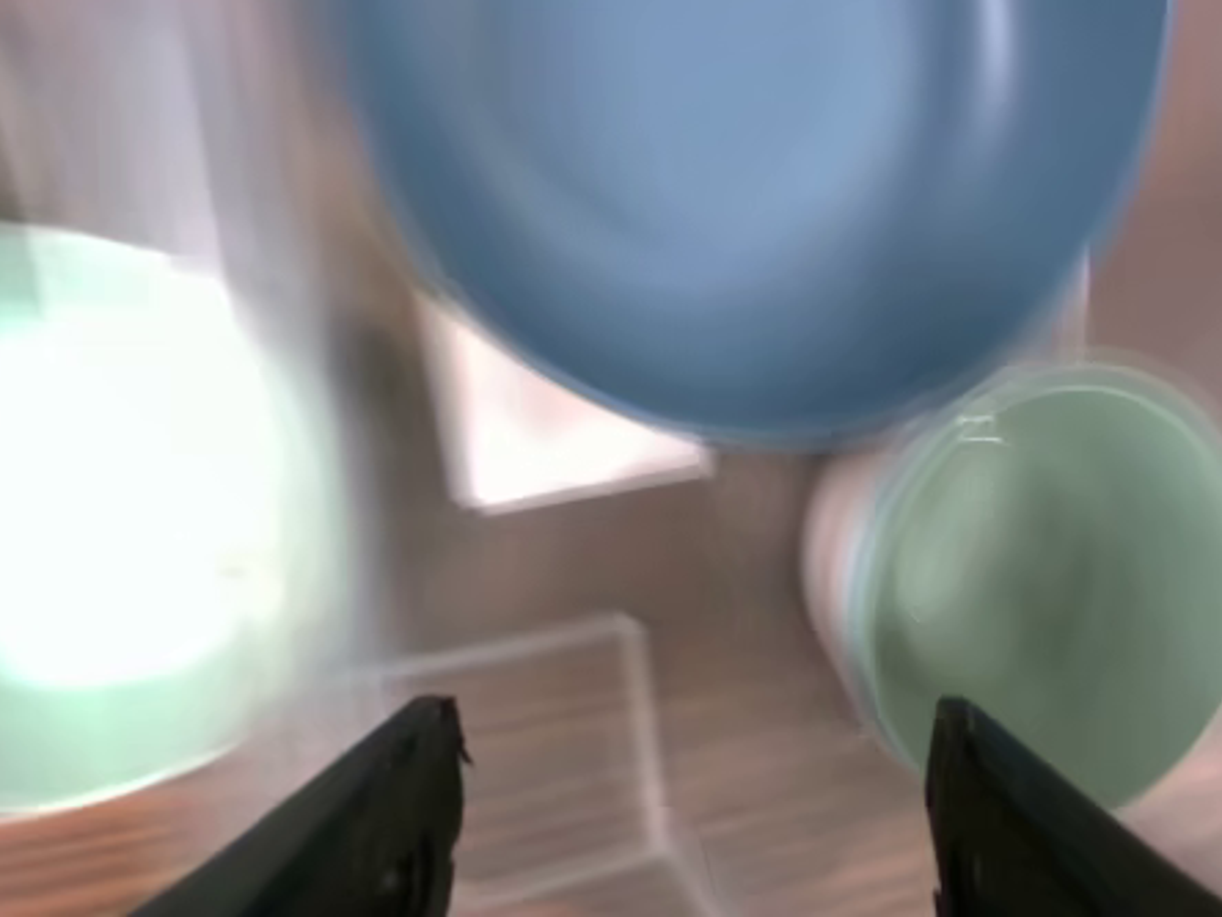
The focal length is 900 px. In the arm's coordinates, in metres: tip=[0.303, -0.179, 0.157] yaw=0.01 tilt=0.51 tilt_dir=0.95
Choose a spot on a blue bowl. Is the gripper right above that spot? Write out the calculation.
Blue bowl: at (758, 144)
Going straight down, the gripper lands at: (514, 510)
Error right in the picture: about 0.069 m
Error up in the picture: about 0.106 m
Picture right, in the arm's axes = (cos(yaw), sin(yaw)) = (cos(0.01), sin(0.01)) = (1.000, 0.010)
Picture up, in the arm's axes = (-sin(yaw), cos(yaw)) = (-0.010, 1.000)
Move = error right * picture right + error up * picture up = 0.069 * (1.000, 0.010) + 0.106 * (-0.010, 1.000) = (0.068, 0.107) m
New position = tip + move = (0.303, -0.179) + (0.068, 0.107) = (0.371, -0.072) m
Length of the move = sqrt(0.068^2 + 0.107^2) = 0.127 m
Lined up (within 0.02 m)? 0.127 >= 0.02, so no
